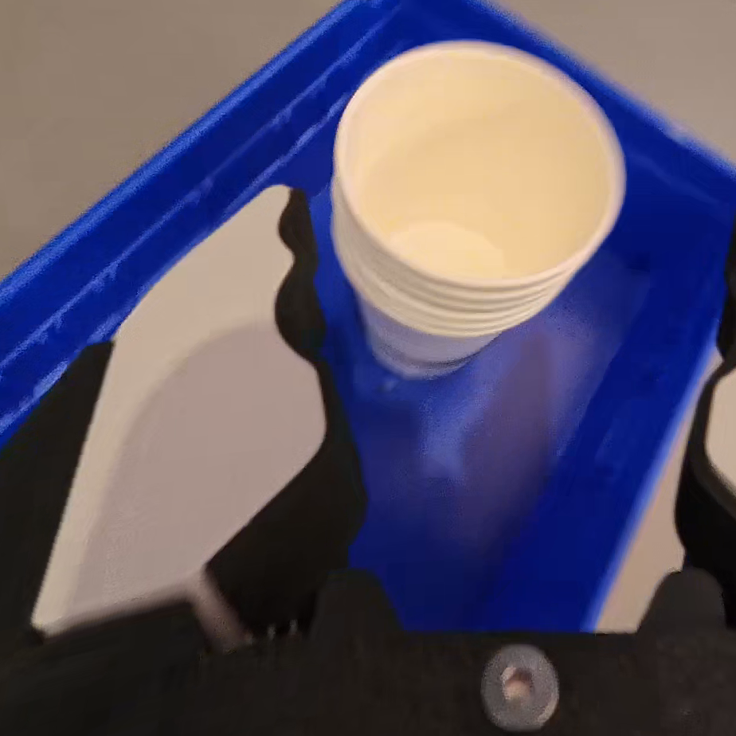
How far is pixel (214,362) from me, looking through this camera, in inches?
Maybe 3.6 inches.

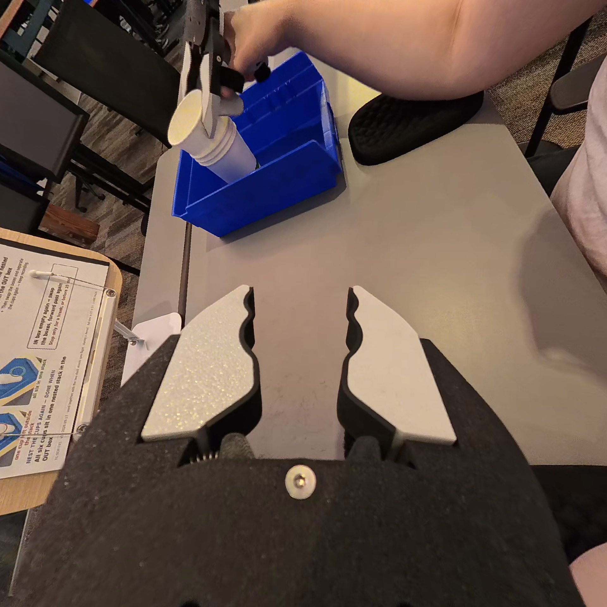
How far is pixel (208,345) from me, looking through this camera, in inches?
Maybe 3.4 inches.

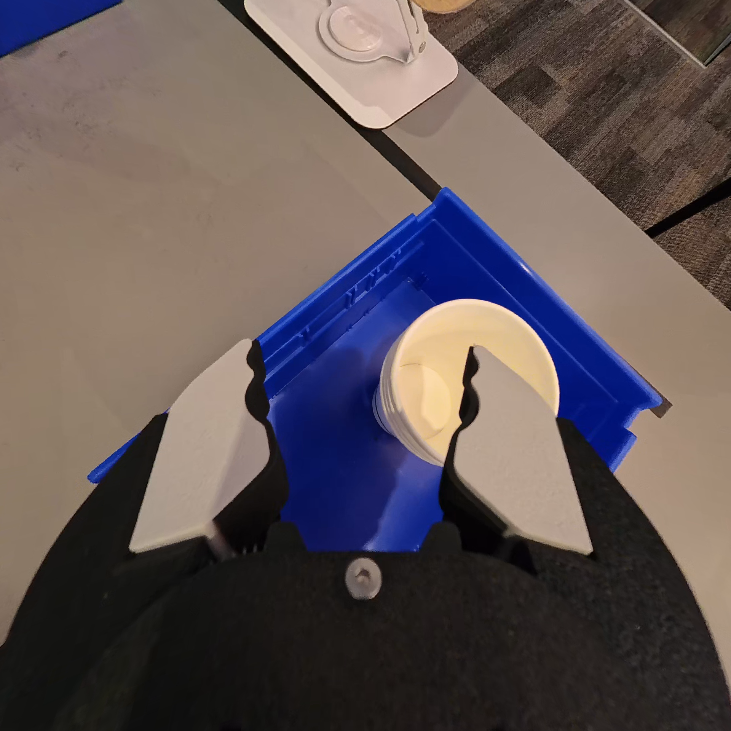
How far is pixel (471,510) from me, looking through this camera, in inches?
Maybe 2.6 inches.

